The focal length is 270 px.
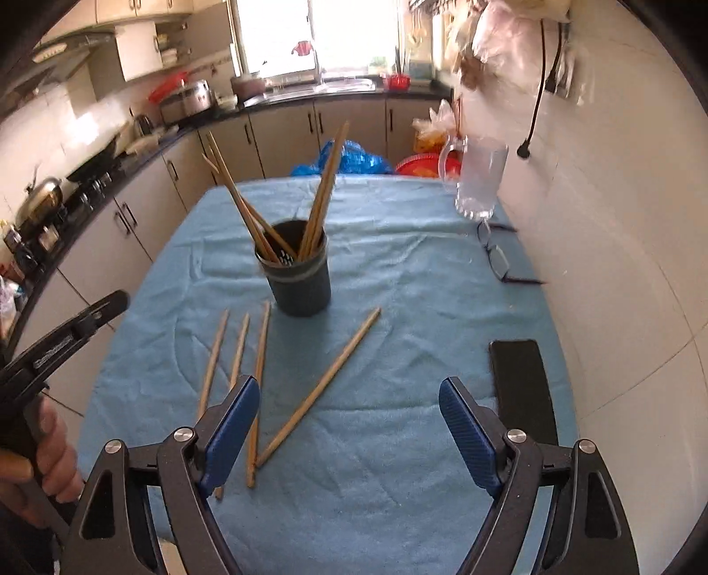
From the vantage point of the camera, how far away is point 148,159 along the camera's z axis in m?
0.88

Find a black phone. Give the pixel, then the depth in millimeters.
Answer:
(522,389), 260 millimeters

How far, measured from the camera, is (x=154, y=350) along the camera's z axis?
12.78 inches

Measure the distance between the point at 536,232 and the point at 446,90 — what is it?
106.9 cm

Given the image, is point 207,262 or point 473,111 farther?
point 473,111

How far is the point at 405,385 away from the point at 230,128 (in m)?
1.61

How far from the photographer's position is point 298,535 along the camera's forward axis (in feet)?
0.62

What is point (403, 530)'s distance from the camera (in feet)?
0.62

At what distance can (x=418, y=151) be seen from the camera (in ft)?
3.52

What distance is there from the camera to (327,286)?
0.34 m

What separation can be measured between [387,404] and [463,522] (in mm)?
158

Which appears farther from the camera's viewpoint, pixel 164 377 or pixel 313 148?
pixel 313 148

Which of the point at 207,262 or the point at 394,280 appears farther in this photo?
the point at 207,262

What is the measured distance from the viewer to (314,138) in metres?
1.27

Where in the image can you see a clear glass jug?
(479, 181)

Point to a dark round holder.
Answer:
[301,288]

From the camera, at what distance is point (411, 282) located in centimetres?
37.5

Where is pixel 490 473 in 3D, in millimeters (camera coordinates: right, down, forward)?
(43, 51, 63)

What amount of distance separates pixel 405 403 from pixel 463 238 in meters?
0.30

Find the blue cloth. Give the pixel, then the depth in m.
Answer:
(411, 283), 0.373 m

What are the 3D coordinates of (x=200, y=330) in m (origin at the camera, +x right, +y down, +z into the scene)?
(-0.211, 0.035, 0.344)
